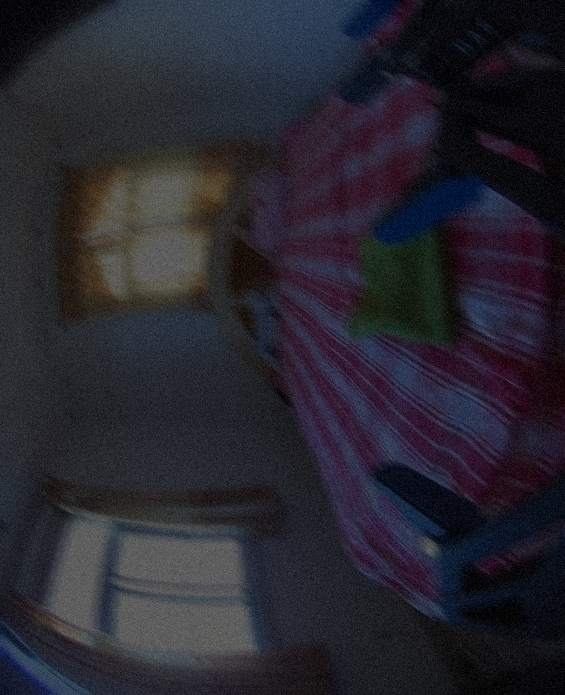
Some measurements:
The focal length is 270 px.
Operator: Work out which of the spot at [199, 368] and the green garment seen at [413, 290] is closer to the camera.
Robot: the green garment seen at [413, 290]
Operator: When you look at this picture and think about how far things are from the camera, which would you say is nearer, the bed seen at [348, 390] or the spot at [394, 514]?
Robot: the spot at [394, 514]
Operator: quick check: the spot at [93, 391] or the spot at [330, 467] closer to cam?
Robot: the spot at [330, 467]
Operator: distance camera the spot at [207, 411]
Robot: 2.47 m
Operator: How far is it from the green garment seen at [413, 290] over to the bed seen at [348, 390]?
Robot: 0.41 m
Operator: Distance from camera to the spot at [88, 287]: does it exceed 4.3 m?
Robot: no
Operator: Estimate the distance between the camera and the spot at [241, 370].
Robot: 2.40 m
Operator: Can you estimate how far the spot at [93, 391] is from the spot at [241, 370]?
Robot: 1.63 m
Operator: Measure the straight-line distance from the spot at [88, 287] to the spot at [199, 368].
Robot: 1.31 m
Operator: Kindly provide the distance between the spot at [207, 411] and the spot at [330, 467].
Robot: 1.88 m
